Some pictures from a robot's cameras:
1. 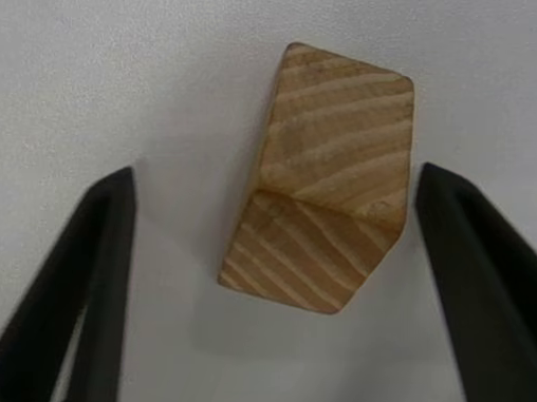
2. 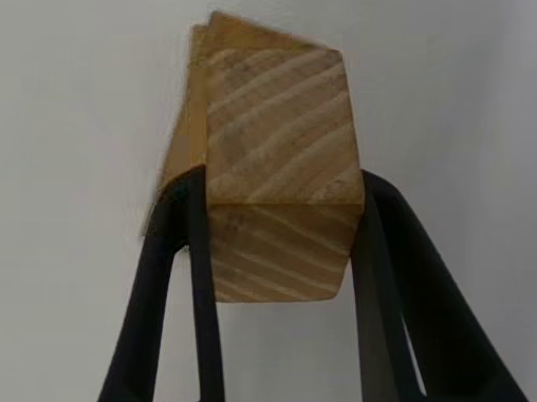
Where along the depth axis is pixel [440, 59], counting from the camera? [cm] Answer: About 20.3 centimetres.
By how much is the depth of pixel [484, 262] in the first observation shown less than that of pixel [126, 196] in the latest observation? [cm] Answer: 10.5 centimetres.
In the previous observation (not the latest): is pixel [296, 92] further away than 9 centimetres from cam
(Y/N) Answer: Y.
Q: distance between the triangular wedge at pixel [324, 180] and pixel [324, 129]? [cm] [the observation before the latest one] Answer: About 1.1 centimetres.
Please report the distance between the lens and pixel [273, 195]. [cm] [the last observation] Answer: About 11.1 centimetres.
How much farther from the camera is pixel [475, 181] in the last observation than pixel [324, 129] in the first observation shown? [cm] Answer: 9.6 centimetres.
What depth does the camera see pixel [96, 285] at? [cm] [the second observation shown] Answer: About 21.3 centimetres.
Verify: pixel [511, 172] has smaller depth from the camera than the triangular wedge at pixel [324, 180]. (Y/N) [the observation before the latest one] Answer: N.
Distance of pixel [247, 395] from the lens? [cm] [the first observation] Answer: About 13.6 centimetres.
